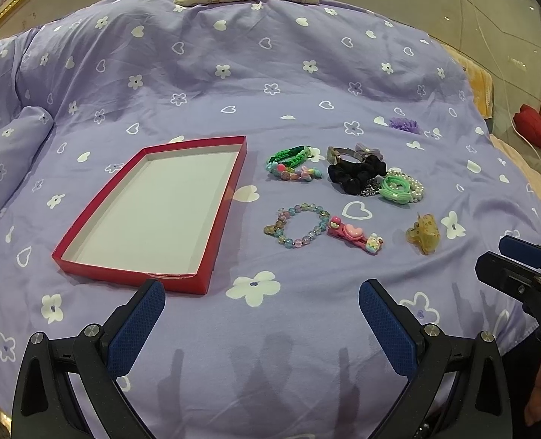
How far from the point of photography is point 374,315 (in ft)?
0.30

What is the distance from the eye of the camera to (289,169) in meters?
0.32

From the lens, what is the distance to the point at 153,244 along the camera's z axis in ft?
0.78

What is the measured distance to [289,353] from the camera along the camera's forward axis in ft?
0.45

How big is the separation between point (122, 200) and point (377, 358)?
37.5cm

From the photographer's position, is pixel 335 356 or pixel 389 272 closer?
pixel 335 356

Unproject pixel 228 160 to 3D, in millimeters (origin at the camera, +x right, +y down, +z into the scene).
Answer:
(-70, -98, 376)

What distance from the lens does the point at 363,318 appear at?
152mm

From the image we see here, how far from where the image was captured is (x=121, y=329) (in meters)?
0.07

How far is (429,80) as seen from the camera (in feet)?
1.74

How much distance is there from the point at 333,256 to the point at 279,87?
51.5 cm

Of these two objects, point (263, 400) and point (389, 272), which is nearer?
point (263, 400)

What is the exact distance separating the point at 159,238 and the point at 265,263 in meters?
0.13

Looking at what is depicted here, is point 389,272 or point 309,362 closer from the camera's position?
point 309,362

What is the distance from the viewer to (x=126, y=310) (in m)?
0.08

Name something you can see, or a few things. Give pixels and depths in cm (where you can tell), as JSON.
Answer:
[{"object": "pink heart hair clip", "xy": [354, 236], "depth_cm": 21.8}, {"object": "shallow red box", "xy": [84, 227], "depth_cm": 24.8}, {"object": "pastel bead bracelet", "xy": [297, 227]}, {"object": "black scrunchie", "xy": [354, 172], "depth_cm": 30.2}, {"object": "green braided band", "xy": [292, 155]}]

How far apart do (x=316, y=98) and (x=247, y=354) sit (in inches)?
23.39

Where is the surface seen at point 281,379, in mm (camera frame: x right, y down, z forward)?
(8, 102, 123)
